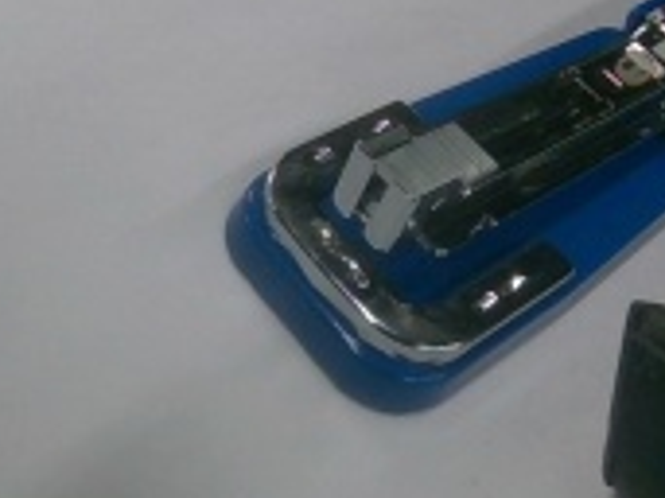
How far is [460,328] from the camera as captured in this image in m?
0.159

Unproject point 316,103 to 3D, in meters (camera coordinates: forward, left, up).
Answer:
(0.207, 0.004, 0.035)

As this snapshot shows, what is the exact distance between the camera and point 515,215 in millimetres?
171

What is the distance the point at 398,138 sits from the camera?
5.97 inches

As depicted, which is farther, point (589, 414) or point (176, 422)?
point (589, 414)

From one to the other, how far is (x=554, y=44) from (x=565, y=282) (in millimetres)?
81

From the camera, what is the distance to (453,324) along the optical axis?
0.520 ft

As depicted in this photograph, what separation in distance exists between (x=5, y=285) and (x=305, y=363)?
0.194ft

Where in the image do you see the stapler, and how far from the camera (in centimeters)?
(488, 215), 16.3 centimeters

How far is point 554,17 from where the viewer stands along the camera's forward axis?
0.256 metres

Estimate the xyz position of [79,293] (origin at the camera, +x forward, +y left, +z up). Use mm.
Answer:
(157, 49, -9)

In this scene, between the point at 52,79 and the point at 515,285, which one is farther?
the point at 52,79

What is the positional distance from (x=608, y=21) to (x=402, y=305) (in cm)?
14.4

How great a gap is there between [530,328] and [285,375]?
5.2 cm

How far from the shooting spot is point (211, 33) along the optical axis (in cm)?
21.1

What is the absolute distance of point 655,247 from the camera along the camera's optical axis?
0.693 feet

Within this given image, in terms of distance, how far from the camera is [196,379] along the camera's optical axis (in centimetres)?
15.4

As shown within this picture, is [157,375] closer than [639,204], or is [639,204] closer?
[157,375]
